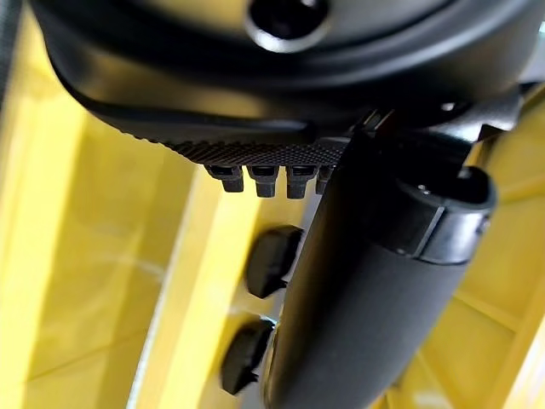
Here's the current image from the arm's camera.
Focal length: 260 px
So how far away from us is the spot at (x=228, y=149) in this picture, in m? roughly 0.091m
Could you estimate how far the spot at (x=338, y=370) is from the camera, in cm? roughly 7.6cm
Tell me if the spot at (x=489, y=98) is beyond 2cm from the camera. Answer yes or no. yes
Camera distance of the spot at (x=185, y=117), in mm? roughly 61mm
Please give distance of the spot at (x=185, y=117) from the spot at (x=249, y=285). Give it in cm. roughly 42.3cm
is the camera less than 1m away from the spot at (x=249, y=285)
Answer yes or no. yes
